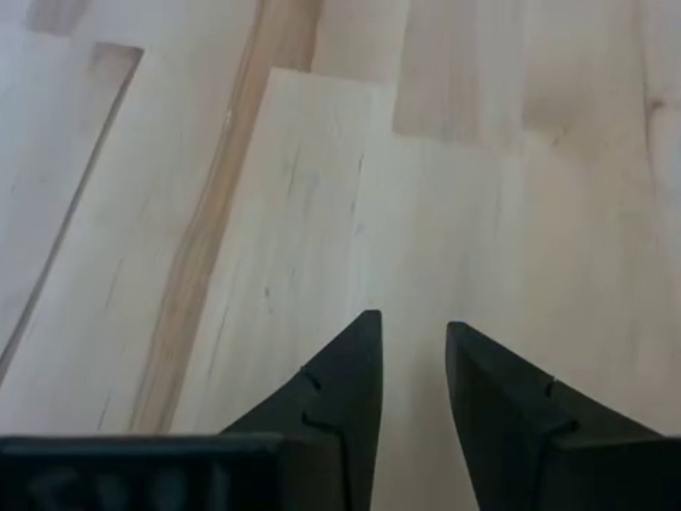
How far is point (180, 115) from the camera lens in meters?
0.152

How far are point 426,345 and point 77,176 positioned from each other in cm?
11.4

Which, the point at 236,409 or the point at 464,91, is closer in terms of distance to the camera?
the point at 236,409

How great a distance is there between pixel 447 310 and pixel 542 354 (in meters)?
0.029

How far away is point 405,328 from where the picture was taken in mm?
126

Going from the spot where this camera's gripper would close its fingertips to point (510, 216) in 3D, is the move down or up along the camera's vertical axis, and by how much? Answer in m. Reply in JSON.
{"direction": "up", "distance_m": 0.032}

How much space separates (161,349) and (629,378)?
127 mm

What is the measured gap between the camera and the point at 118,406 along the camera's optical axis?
0.117 meters

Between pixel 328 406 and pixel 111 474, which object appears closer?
pixel 111 474

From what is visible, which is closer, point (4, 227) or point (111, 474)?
point (111, 474)

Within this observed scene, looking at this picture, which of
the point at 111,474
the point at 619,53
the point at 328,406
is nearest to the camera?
the point at 111,474

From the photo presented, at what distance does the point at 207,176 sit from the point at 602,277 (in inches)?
4.83

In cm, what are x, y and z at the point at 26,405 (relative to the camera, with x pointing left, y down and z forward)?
(7.7, 3.7, 11.8)

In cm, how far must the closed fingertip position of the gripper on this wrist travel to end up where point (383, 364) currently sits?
1.7

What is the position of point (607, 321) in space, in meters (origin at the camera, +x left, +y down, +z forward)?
(-0.077, 0.019, 0.127)

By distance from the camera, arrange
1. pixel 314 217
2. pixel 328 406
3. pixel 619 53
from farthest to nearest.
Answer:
pixel 619 53 > pixel 314 217 > pixel 328 406

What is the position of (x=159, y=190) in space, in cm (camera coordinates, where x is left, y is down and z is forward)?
(5.4, -1.9, 14.1)

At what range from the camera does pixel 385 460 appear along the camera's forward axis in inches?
4.44

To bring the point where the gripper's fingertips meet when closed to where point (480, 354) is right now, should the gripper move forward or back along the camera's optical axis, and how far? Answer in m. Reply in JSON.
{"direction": "back", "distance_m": 0.024}

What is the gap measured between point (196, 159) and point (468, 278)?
9.1cm

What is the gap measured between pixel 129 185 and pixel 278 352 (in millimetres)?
69

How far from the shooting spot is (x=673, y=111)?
156 millimetres

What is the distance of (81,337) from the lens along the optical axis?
0.124 metres

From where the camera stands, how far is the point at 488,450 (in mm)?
77

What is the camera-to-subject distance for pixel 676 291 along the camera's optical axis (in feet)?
0.428

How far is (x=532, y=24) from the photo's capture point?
171mm

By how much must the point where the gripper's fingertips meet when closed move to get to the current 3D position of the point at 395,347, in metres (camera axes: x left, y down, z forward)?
(0.002, 0.005, 0.015)
